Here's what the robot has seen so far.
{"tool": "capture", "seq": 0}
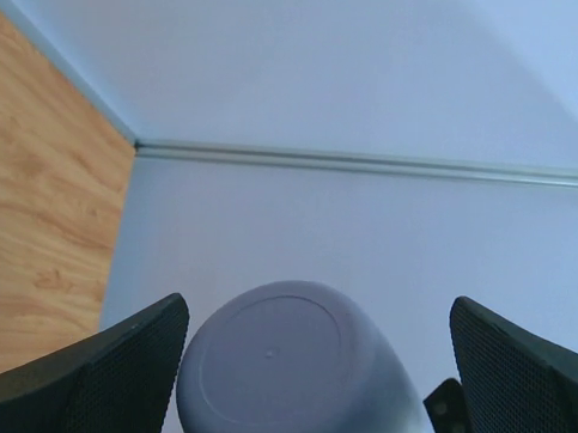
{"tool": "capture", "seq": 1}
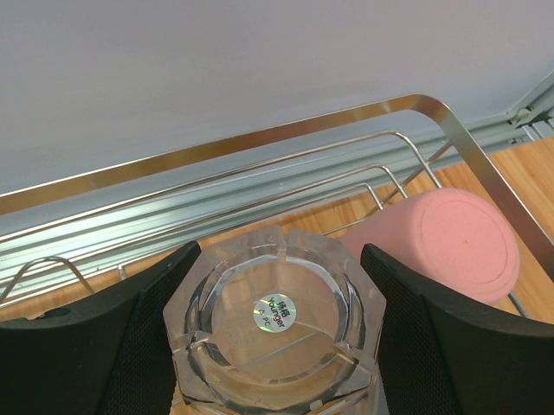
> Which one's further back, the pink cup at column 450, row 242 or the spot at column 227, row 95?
The spot at column 227, row 95.
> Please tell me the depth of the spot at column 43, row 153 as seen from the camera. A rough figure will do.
22 centimetres.
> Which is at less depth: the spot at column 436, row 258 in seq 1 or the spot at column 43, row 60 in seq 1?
The spot at column 436, row 258 in seq 1.
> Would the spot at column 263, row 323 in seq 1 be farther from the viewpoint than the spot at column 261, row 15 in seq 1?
No.
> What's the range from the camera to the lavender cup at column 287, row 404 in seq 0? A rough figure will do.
11 centimetres.
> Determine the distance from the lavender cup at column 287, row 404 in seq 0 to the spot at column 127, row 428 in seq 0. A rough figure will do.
4 centimetres.
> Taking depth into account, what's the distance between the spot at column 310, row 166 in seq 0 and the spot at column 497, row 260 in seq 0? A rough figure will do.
38 centimetres.
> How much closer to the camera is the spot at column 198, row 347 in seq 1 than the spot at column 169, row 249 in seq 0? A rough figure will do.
79 centimetres.
